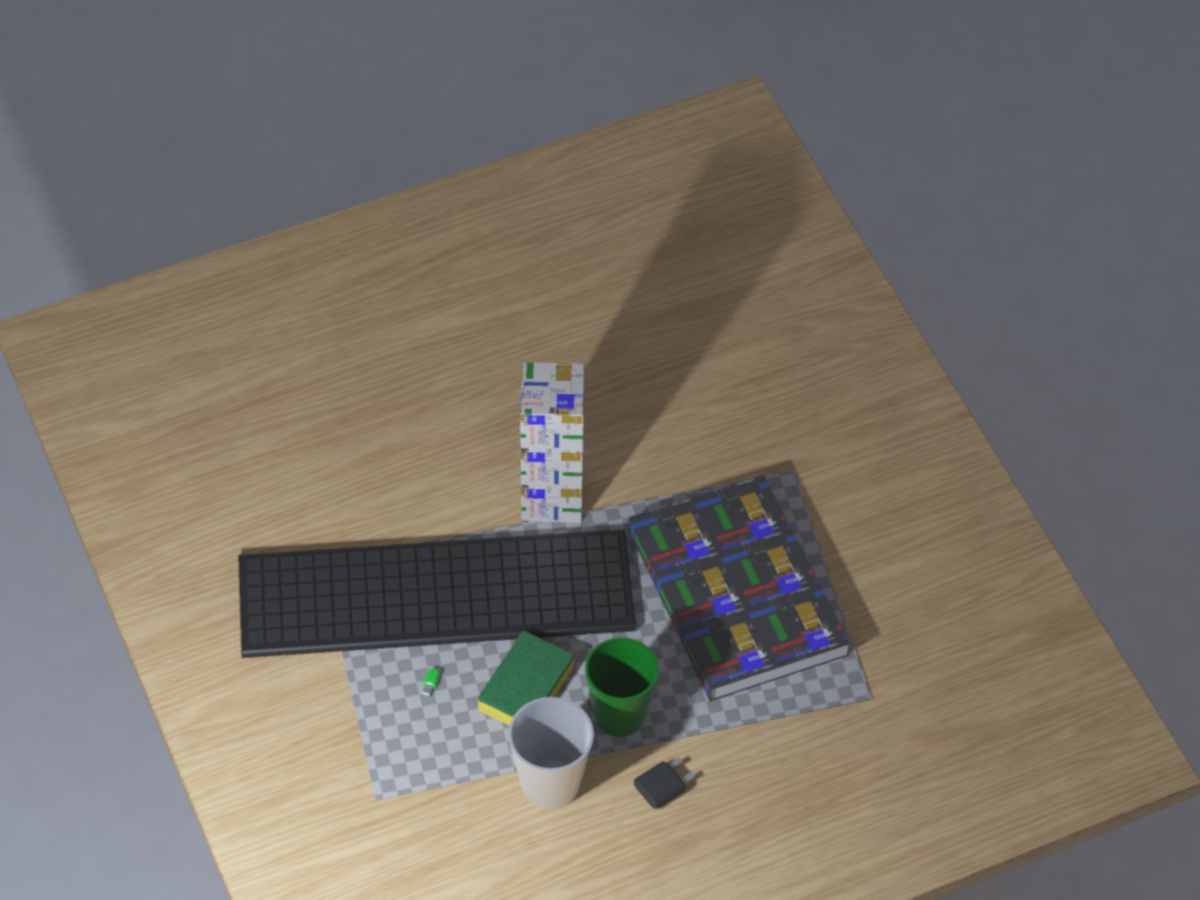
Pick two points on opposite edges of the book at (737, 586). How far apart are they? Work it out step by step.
True size: about 17.2 cm
Edge pixels: (670, 618), (804, 555)
Size in pixels = sqrt((804 - 670)^2 + (618 - 555)^2) = 148 px
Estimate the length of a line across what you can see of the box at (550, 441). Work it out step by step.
True size: about 6.7 cm
Edge pixels: (521, 441), (582, 443)
Size in pixels = sqrt((582 - 521)^2 + (443 - 441)^2) = 61 px
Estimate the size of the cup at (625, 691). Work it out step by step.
True size: about 10.5 cm
Edge pixels: (615, 638), (634, 732)
Size in pixels = sqrt((634 - 615)^2 + (732 - 638)^2) = 96 px
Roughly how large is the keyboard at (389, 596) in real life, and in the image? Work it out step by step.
True size: about 43.3 cm
Edge pixels: (240, 606), (630, 580)
Size in pixels = sqrt((630 - 240)^2 + (606 - 580)^2) = 391 px
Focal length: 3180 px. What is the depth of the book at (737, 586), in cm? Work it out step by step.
Depth = focal length * true size / size in pixels = 3180 * 17.2 / 148 = 369.6 cm
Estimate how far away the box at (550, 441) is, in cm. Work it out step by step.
Depth = focal length * true size / size in pixels = 3180 * 6.7 / 61 = 349.3 cm
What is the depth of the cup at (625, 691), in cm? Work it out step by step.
Depth = focal length * true size / size in pixels = 3180 * 10.5 / 96 = 347.8 cm
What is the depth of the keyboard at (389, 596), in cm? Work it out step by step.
Depth = focal length * true size / size in pixels = 3180 * 43.3 / 391 = 352.2 cm
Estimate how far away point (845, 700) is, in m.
3.469
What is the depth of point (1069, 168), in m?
4.792
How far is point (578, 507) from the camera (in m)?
3.574
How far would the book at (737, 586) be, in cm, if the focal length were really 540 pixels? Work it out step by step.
Depth = focal length * true size / size in pixels = 540 * 17.2 / 148 = 62.8 cm
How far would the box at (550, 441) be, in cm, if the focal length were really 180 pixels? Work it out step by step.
Depth = focal length * true size / size in pixels = 180 * 6.7 / 61 = 19.8 cm
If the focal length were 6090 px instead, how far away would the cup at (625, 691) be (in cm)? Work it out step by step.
Depth = focal length * true size / size in pixels = 6090 * 10.5 / 96 = 666.1 cm
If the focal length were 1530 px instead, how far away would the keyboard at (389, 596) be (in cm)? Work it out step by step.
Depth = focal length * true size / size in pixels = 1530 * 43.3 / 391 = 169.4 cm
